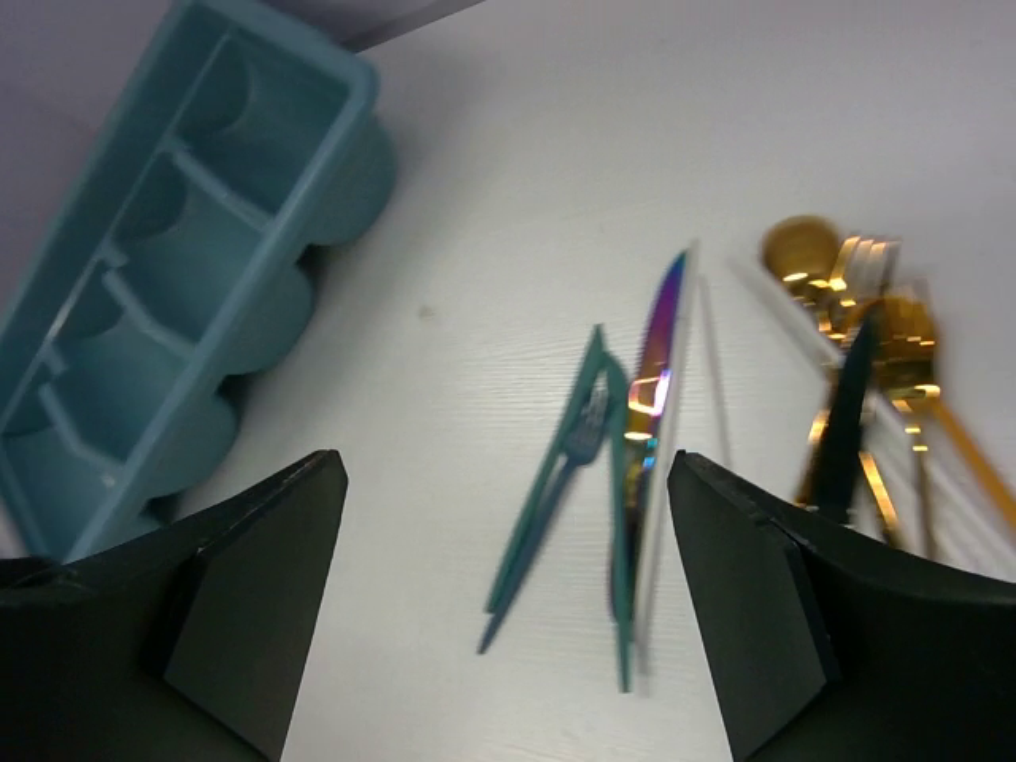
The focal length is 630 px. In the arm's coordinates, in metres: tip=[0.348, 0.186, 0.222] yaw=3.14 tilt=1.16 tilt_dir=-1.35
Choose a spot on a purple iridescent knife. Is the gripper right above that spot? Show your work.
Purple iridescent knife: pixel (654, 367)
Where the gripper would land: (699, 505)
Error right in the picture ≈ -0.018 m
Error up in the picture ≈ 0.079 m
Picture right, in the arm's axes = (cos(yaw), sin(yaw)) = (cos(3.14), sin(3.14)) = (-1.000, 0.002)
Picture up, in the arm's axes = (-sin(yaw), cos(yaw)) = (-0.002, -1.000)
Move = error right * picture right + error up * picture up = -0.018 * (-1.000, 0.002) + 0.079 * (-0.002, -1.000) = (0.018, -0.079) m
Goal = tip + move = (0.348, 0.186) + (0.018, -0.079) = (0.366, 0.107) m
Length of the move = sqrt(0.018^2 + (-0.079)^2) = 0.081 m
Lined up (within 0.02 m)? 0.081 >= 0.02, so no
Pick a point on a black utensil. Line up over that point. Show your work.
Black utensil: pixel (848, 411)
Where the gripper would land: (699, 505)
Error right in the picture ≈ 0.077 m
Error up in the picture ≈ 0.041 m
Picture right, in the arm's axes = (cos(yaw), sin(yaw)) = (cos(3.14), sin(3.14)) = (-1.000, 0.002)
Picture up, in the arm's axes = (-sin(yaw), cos(yaw)) = (-0.002, -1.000)
Move = error right * picture right + error up * picture up = 0.077 * (-1.000, 0.002) + 0.041 * (-0.002, -1.000) = (-0.077, -0.041) m
Goal = tip + move = (0.348, 0.186) + (-0.077, -0.041) = (0.271, 0.145) m
Length of the move = sqrt((-0.077)^2 + (-0.041)^2) = 0.087 m
Lined up to begin with (within 0.02 m)? 0.087 >= 0.02, so no
